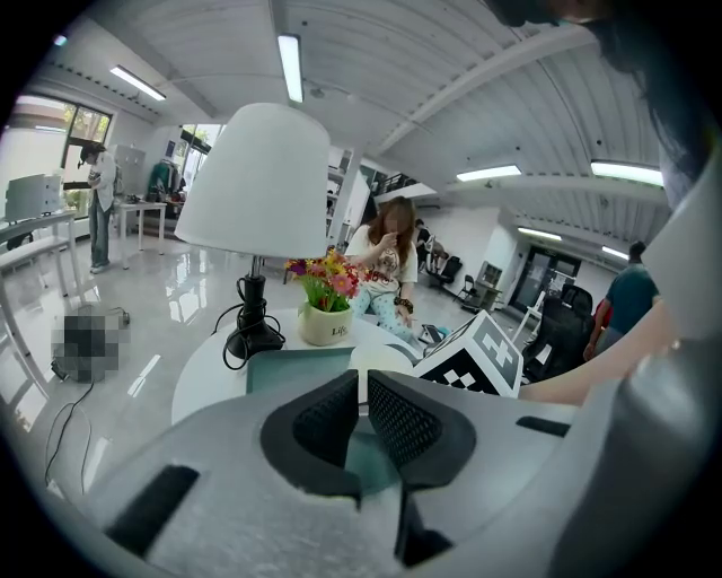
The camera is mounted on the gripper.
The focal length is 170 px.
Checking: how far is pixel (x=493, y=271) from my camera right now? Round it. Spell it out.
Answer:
three hundred ninety-seven centimetres
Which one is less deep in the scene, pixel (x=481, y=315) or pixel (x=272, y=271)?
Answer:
pixel (x=481, y=315)
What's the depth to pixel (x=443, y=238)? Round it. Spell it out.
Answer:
four hundred seventy-five centimetres
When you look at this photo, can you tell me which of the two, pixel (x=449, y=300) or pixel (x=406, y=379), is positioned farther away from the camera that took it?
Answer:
pixel (x=449, y=300)
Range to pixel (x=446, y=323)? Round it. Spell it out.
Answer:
two hundred sixty-five centimetres
